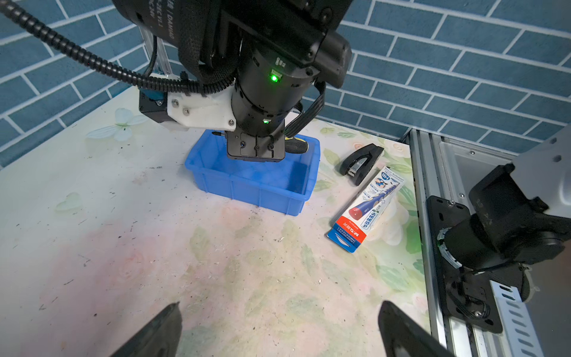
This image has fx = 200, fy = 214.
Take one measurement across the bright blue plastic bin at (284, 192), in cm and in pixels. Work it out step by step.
Physical span ~ 21.1 cm
Edges: (193, 146), (316, 180)
Apparent span = sqrt((316 - 193)**2 + (180 - 146)**2) = 128 px
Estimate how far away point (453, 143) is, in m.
0.501
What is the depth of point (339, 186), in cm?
38.4
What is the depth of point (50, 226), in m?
0.285
